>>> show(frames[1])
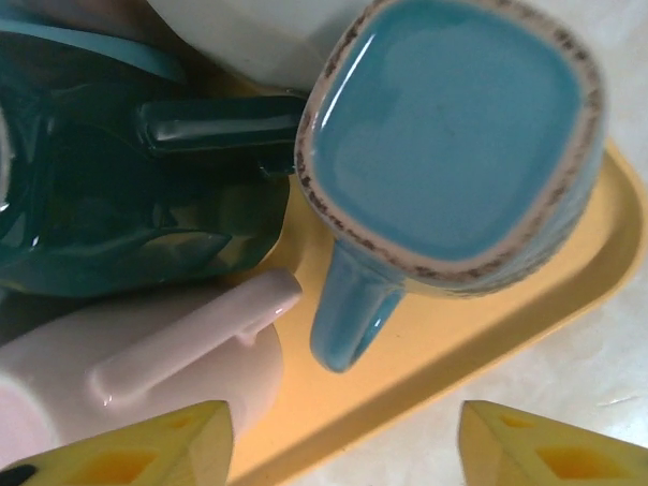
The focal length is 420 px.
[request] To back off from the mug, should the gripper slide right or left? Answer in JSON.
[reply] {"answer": "left"}
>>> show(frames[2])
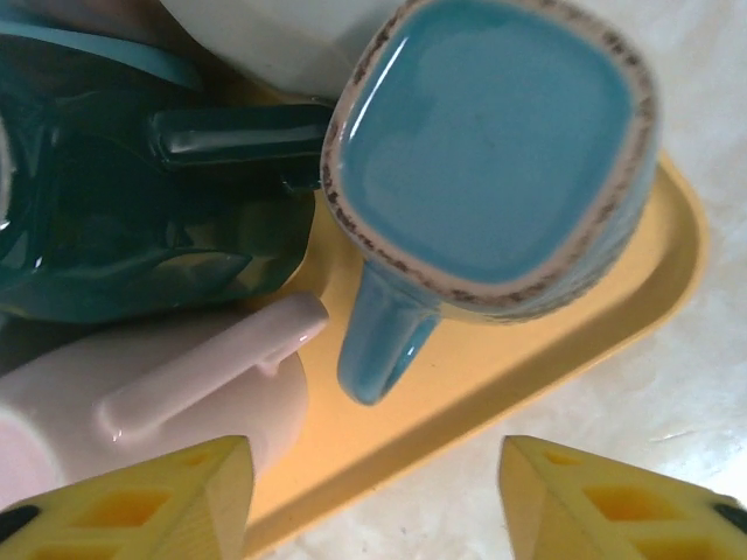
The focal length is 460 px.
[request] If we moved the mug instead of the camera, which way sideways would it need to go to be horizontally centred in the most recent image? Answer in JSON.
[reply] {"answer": "left"}
